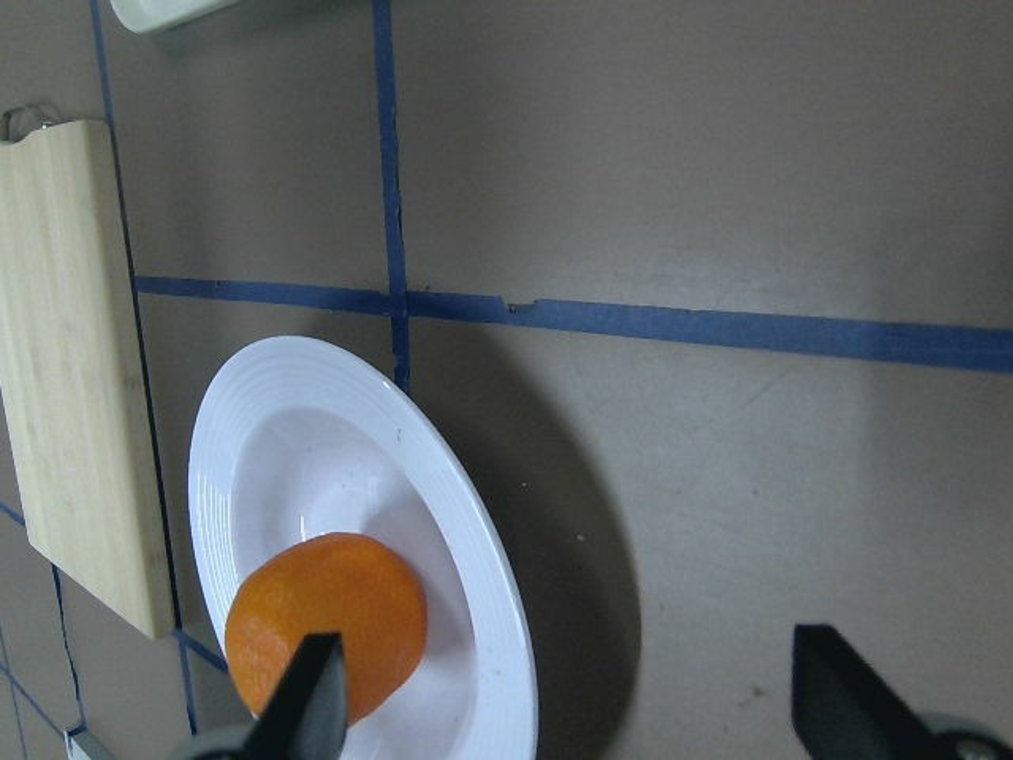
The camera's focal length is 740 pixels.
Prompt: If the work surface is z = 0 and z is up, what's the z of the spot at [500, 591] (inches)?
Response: 1.4 in

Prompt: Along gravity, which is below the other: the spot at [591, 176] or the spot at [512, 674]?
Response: the spot at [591, 176]

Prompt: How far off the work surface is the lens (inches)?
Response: 7.8 in

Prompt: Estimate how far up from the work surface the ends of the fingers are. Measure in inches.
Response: 3.1 in

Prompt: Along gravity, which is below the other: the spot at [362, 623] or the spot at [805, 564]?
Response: the spot at [805, 564]

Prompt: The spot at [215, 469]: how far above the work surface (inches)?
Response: 1.2 in

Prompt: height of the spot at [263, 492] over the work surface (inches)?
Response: 0.8 in

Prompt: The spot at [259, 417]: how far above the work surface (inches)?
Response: 1.2 in

